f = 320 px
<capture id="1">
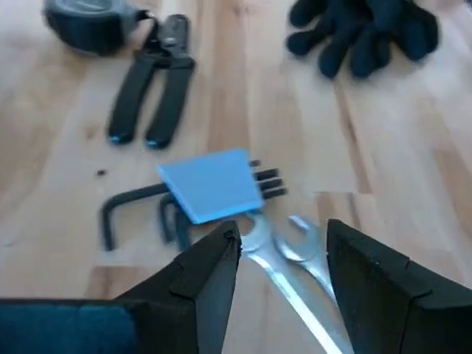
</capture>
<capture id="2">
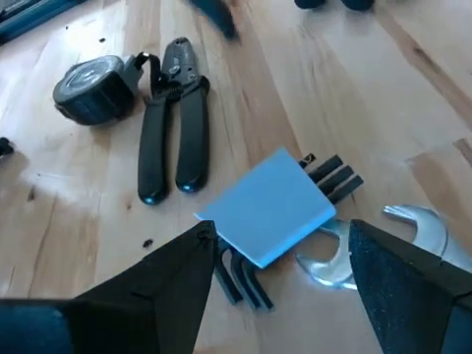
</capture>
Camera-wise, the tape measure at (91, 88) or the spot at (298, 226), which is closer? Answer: That would be the spot at (298, 226).
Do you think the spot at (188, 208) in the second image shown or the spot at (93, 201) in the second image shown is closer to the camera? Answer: The spot at (188, 208) in the second image shown is closer.
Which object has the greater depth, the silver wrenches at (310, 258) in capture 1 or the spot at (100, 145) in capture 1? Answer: That would be the spot at (100, 145) in capture 1.
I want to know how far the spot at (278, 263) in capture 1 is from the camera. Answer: Close to 18.2 cm.
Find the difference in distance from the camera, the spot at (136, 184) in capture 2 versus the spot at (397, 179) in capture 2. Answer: Around 6.9 cm, I think.
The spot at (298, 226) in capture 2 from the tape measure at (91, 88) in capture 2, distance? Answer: It's about 18.8 cm.
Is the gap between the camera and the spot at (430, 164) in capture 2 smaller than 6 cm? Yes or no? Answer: no
